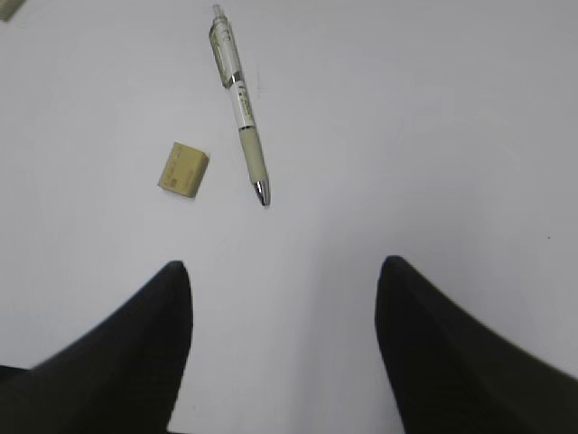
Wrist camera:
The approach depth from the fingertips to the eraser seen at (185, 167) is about 17.4 cm.
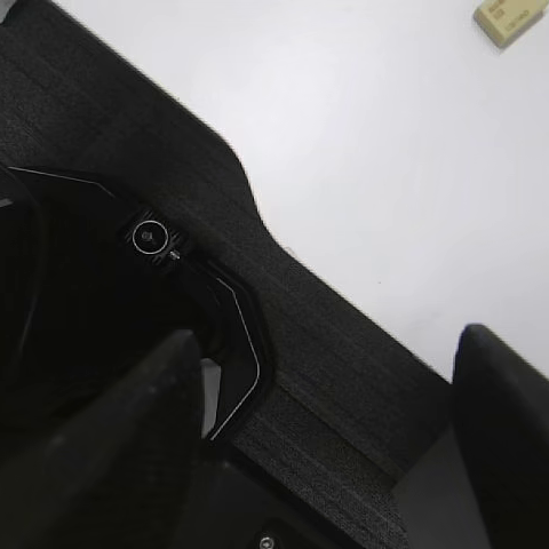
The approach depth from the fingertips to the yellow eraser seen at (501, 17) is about 19.6 cm.
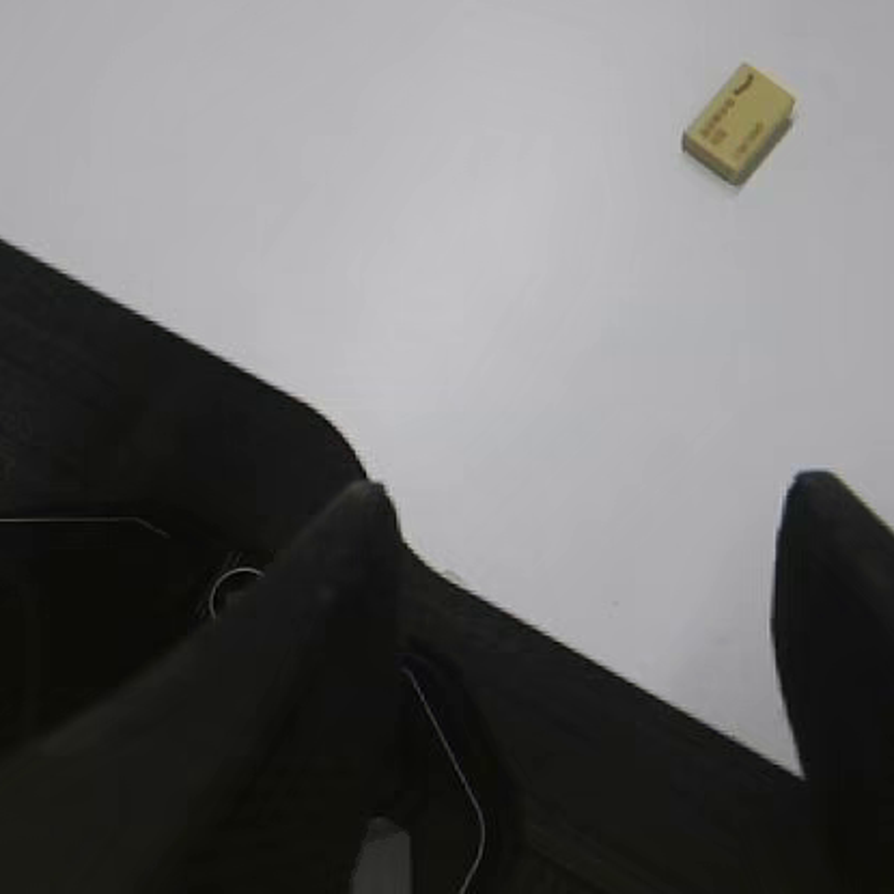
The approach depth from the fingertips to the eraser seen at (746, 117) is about 22.7 cm.
